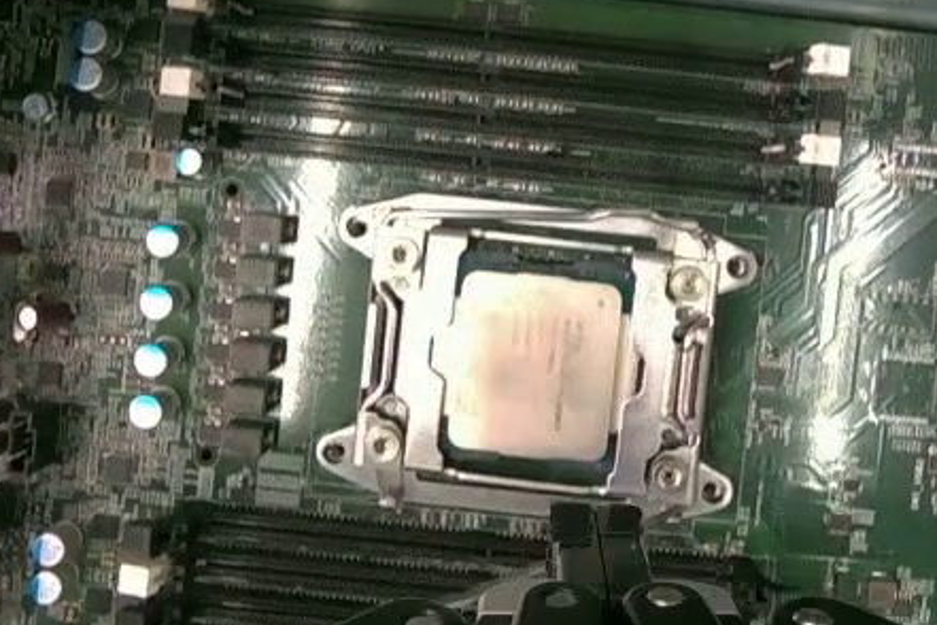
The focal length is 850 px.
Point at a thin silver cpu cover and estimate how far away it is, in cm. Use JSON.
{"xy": [685, 387], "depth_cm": 20.2}
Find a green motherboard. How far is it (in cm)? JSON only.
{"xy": [887, 339], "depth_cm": 20.9}
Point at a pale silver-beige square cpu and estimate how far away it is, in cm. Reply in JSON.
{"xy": [530, 368], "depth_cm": 20.0}
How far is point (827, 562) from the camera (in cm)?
20.9
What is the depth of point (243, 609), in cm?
20.5
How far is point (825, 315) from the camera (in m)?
0.209
